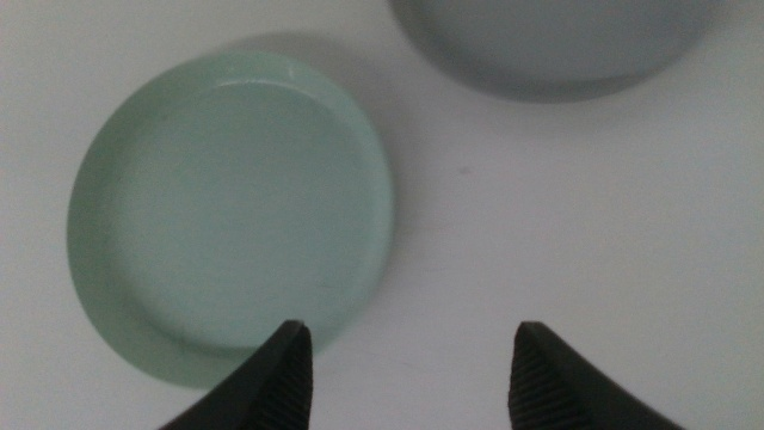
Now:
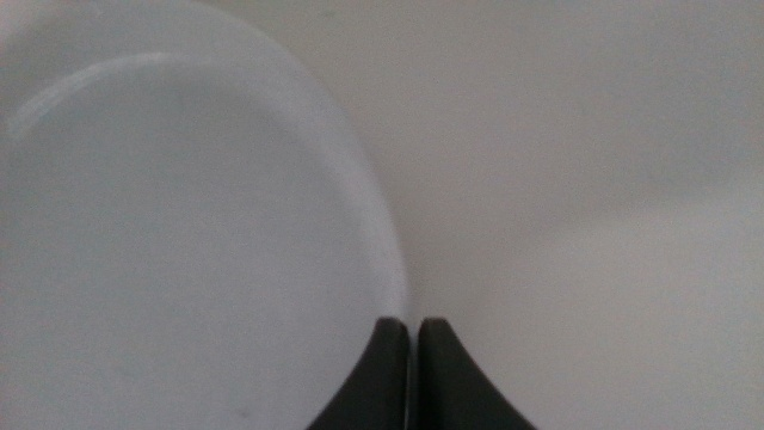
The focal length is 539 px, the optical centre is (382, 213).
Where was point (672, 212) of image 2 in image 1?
out of view
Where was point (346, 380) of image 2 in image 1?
on the gripper
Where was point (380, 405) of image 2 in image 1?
on the gripper
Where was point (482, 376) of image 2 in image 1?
on the gripper
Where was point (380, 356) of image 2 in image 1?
on the gripper
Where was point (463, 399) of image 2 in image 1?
on the gripper
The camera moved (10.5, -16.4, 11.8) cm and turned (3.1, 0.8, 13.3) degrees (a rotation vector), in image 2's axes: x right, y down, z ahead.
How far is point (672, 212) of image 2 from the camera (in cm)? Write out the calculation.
Same point in image 1: out of view, so can't triangulate
Depth by eye ≈ 17.7 cm
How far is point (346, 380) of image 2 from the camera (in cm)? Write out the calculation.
Same point in image 1: it moves with the camera, so can't triangulate
Depth by eye ≈ 8.9 cm
